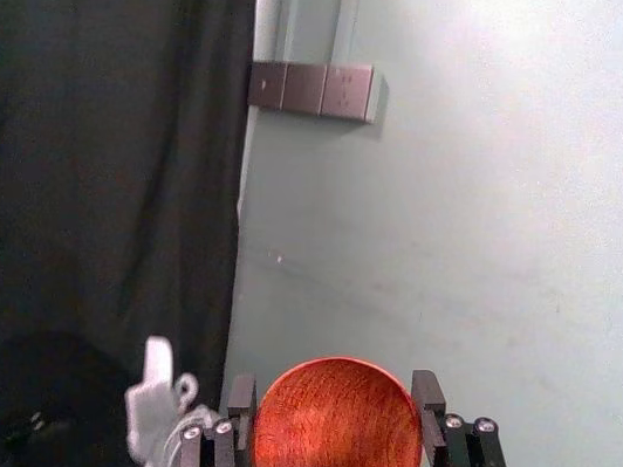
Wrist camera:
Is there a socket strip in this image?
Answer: Yes.
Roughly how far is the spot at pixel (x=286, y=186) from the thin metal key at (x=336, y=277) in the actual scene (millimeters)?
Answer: Not found.
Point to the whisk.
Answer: Whisk not visible.
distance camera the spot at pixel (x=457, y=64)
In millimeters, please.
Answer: 711mm.
